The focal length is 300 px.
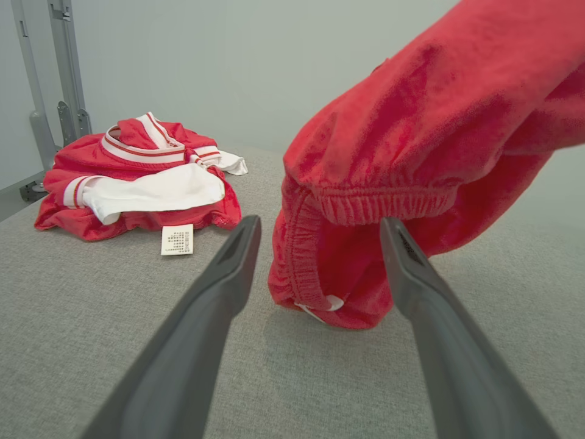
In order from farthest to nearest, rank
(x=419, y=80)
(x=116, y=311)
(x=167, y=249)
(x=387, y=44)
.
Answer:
(x=387, y=44) > (x=167, y=249) > (x=116, y=311) > (x=419, y=80)

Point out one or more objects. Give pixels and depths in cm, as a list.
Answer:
- elastic waistband [384, 204]: 11.7 cm

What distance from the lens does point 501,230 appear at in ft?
1.299

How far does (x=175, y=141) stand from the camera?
35.3 cm

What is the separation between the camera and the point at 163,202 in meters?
0.284

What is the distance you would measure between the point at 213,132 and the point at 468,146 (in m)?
0.834

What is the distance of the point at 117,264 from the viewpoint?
0.261 metres

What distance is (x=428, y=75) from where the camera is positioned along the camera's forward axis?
3.97 inches

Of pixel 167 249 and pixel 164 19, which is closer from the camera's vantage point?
pixel 167 249

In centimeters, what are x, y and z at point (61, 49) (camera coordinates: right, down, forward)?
(-63.2, -46.5, 80.6)

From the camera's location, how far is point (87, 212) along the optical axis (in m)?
0.283

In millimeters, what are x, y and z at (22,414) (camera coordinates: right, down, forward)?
(-157, 114, 175)

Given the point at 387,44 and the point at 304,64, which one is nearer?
the point at 387,44

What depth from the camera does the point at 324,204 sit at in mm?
123

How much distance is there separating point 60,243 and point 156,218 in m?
0.087

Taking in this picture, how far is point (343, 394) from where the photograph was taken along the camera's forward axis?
199 millimetres

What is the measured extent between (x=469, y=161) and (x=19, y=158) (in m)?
1.061

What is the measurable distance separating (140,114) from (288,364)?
0.896 meters
